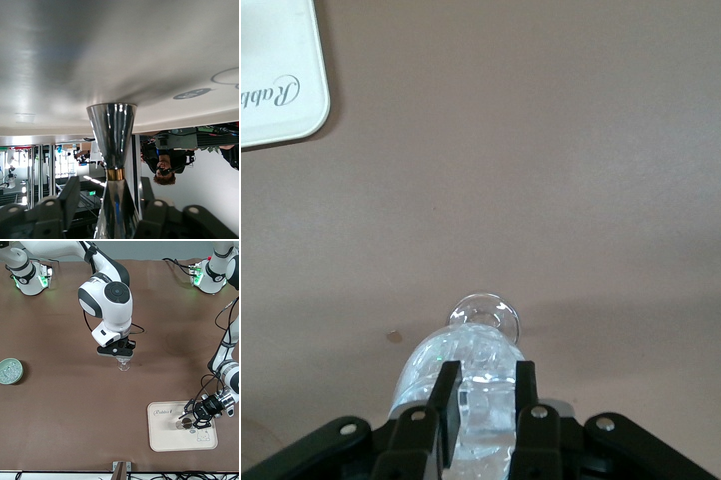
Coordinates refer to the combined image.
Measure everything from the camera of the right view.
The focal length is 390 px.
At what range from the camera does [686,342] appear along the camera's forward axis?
14.11 inches

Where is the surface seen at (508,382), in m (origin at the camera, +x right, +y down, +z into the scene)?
(0.012, 0.062, 0.167)

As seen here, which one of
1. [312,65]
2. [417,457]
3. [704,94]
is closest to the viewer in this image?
[417,457]

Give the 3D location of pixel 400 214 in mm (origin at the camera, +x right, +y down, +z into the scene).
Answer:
(-77, -25, 381)

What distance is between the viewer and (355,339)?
38.8 cm

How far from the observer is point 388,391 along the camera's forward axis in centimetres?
38.5

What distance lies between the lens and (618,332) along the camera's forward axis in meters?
0.36

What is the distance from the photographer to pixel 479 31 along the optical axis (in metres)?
0.37

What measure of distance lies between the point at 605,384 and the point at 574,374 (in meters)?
0.03

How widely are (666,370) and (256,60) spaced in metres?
0.50

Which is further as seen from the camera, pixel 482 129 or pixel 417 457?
pixel 482 129

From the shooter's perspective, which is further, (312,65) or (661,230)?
(312,65)

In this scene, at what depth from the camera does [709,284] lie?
35.5 centimetres

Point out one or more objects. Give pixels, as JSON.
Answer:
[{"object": "glass", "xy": [471, 361]}]

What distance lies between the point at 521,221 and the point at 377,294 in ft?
0.51

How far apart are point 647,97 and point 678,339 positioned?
0.23 m

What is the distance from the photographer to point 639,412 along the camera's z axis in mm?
364

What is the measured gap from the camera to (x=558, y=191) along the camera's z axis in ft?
1.20
